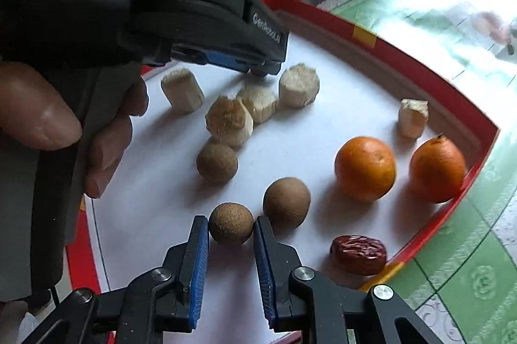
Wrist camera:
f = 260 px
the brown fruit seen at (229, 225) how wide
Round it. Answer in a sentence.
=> To fit around the brown fruit seen at (229, 225), the fingers should spread 2 centimeters.
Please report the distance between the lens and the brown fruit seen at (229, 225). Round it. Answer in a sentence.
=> The distance between the lens and the brown fruit seen at (229, 225) is 11 centimeters.
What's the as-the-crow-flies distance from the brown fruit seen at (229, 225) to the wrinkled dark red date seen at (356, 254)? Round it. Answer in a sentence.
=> Between the brown fruit seen at (229, 225) and the wrinkled dark red date seen at (356, 254), the distance is 6 centimeters.
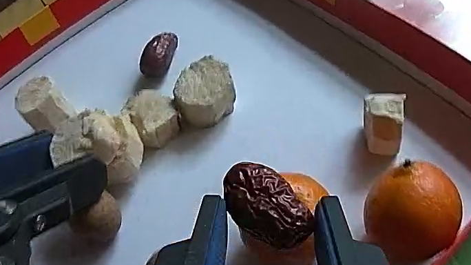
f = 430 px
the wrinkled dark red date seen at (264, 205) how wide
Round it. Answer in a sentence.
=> To fit around the wrinkled dark red date seen at (264, 205), the fingers should spread 2 centimeters.
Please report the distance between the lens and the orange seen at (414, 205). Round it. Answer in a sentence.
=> The distance between the lens and the orange seen at (414, 205) is 12 centimeters.
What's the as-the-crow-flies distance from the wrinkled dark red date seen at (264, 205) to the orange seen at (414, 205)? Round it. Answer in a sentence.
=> Between the wrinkled dark red date seen at (264, 205) and the orange seen at (414, 205), the distance is 5 centimeters.
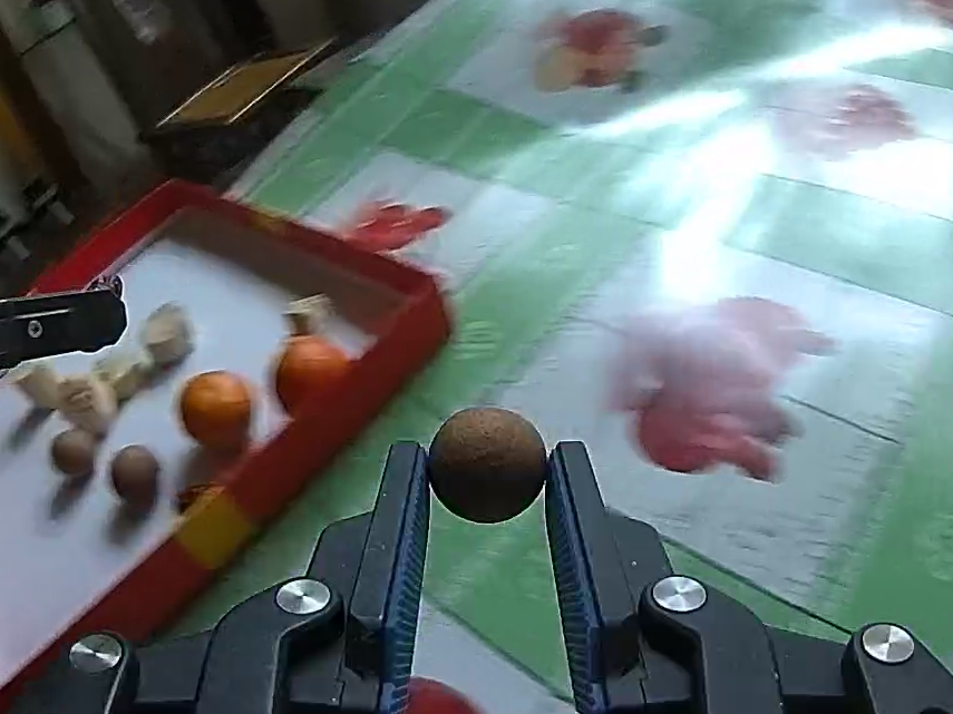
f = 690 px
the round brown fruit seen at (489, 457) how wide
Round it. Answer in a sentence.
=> To fit around the round brown fruit seen at (489, 457), the fingers should spread 2 centimeters.
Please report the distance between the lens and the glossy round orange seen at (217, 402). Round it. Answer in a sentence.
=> The distance between the lens and the glossy round orange seen at (217, 402) is 26 centimeters.
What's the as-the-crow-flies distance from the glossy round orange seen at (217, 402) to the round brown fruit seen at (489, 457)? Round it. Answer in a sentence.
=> Between the glossy round orange seen at (217, 402) and the round brown fruit seen at (489, 457), the distance is 18 centimeters.
